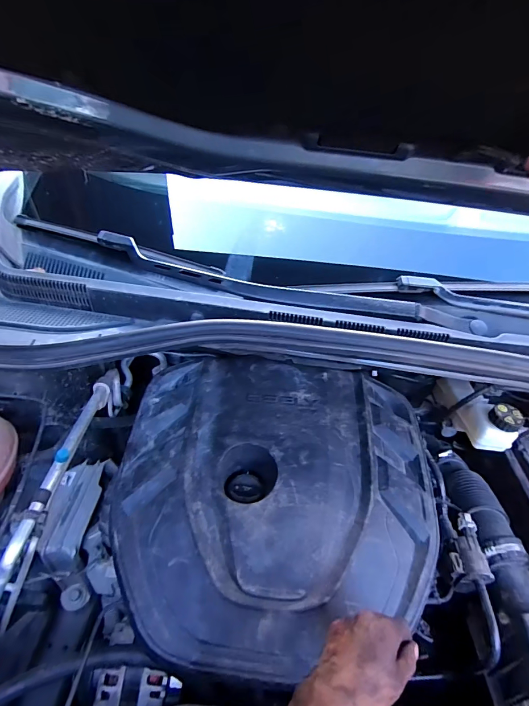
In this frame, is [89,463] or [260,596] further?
[89,463]

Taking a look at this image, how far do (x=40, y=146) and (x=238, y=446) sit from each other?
0.484 m

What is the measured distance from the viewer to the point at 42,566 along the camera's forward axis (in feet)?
1.975

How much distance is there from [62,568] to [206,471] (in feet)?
1.001

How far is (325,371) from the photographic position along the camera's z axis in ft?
2.376

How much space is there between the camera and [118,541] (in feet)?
1.678

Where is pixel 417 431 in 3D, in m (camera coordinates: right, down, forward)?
(0.272, 0.140, 0.652)

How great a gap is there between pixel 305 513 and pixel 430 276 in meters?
0.478

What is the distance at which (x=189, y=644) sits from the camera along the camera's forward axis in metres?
0.453

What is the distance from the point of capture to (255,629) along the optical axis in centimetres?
46.1

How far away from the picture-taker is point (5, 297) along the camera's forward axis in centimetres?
65.9

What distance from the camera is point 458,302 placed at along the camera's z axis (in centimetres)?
67.0

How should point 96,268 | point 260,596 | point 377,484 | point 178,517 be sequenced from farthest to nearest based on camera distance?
point 96,268 > point 377,484 > point 178,517 > point 260,596

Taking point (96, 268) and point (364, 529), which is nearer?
point (364, 529)

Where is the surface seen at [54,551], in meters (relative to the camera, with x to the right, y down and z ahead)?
(-0.342, 0.324, 0.599)

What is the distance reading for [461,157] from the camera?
0.411 m

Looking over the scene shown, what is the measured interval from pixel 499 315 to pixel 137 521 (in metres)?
0.704

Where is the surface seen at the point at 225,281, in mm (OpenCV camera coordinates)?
(-69, -127, 656)

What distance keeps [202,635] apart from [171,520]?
14.1 cm

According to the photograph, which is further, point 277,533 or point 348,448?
point 348,448

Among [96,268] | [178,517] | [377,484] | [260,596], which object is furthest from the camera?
[96,268]

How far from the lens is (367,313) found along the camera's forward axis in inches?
24.58

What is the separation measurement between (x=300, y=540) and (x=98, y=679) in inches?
15.28
